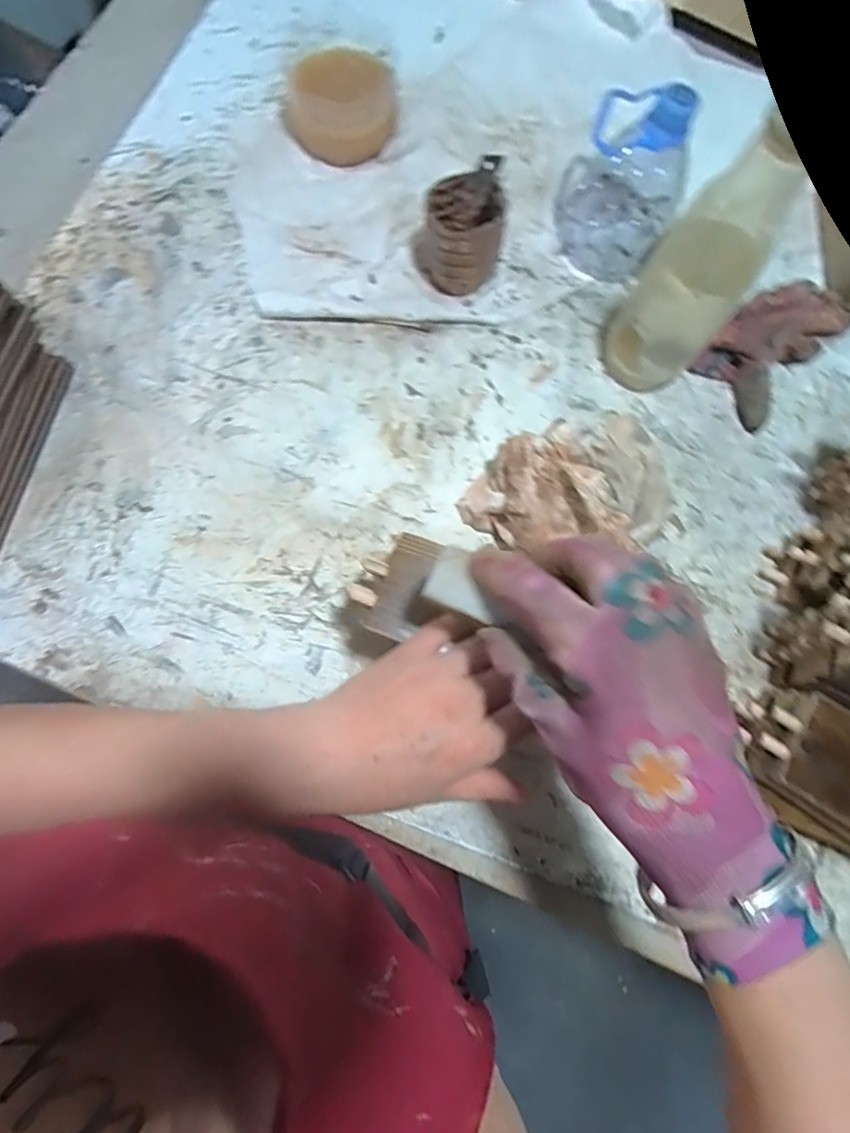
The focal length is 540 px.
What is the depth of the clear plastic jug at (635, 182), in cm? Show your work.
Edges: (679, 83), (579, 272)
True size ≈ 18.3 cm
Size in pixels = √((679 − 579)² + (272 − 83)²) = 214 px
Distance = focal length × true size / size in pixels = 540 × 18.3 / 214 = 46.2 cm
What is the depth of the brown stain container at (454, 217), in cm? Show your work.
Edges: (486, 154), (458, 297)
True size ≈ 12.7 cm
Size in pixels = √((486 − 458)² + (297 − 154)²) = 146 px
Distance = focal length × true size / size in pixels = 540 × 12.7 / 146 = 47.0 cm
